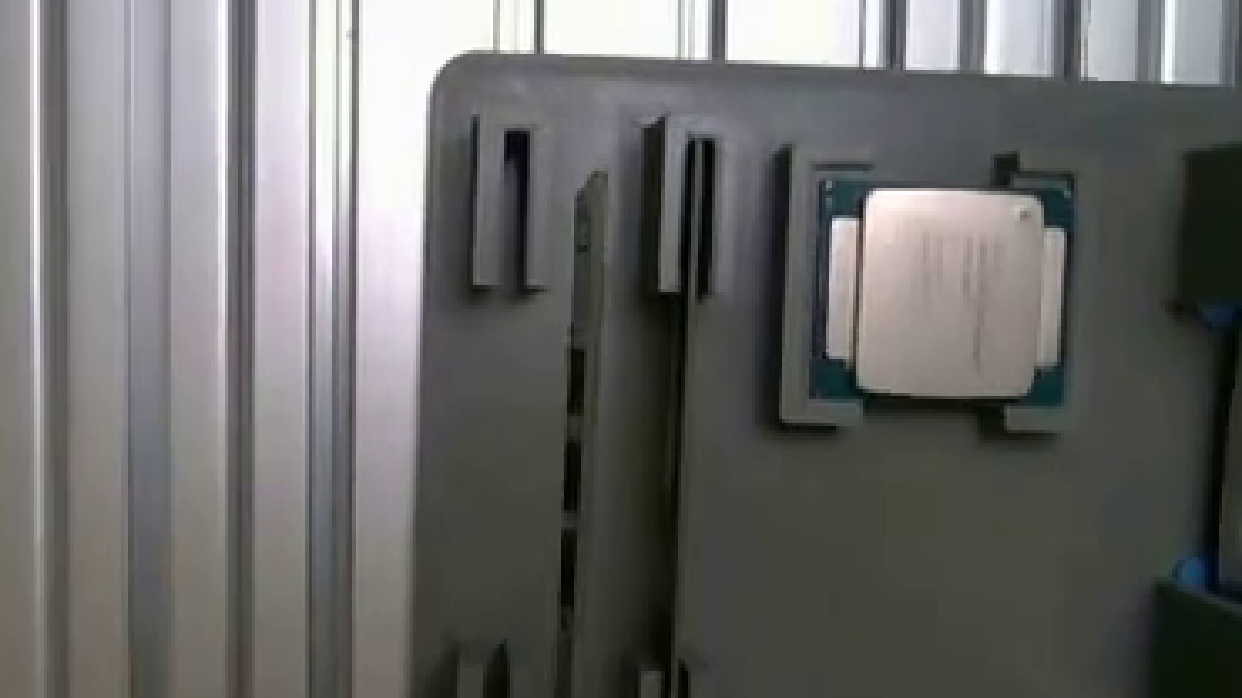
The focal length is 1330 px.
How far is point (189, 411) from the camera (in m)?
0.285
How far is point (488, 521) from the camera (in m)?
0.281
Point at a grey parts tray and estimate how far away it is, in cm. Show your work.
Position in the image: (703, 568)
Endpoints: (421, 468), (1209, 505)
Apparent size = sqrt((1209 - 421)**2 + (505 - 468)**2) = 789 px
Physical size ~ 17.1 cm
Distance from the camera = focal length * physical size / apparent size = 1330 * 17.1 / 789 = 28.8 cm
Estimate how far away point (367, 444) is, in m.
0.284
